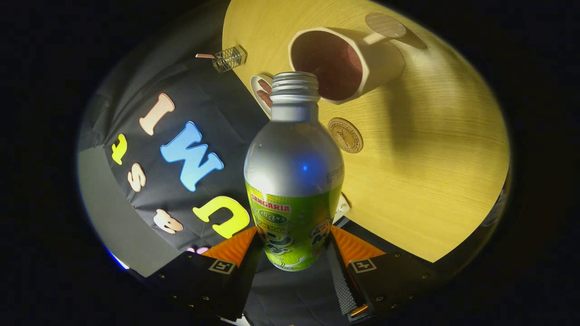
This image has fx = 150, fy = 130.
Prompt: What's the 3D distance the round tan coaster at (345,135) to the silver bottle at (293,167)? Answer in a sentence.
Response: I'd say 30.0 centimeters.

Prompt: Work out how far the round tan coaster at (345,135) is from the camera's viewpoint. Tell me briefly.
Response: Estimated at 33.1 centimeters.

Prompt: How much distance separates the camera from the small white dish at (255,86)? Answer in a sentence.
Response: The depth is 45.2 centimeters.

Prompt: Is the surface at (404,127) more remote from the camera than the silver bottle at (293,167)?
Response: Yes.

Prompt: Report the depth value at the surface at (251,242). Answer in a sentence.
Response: Its depth is about 11.0 centimeters.

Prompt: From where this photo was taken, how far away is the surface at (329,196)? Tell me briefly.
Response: Estimated at 8.4 centimeters.

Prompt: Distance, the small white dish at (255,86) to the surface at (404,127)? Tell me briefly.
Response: About 49.8 centimeters.

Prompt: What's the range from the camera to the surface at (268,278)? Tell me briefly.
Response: Estimated at 81.8 centimeters.

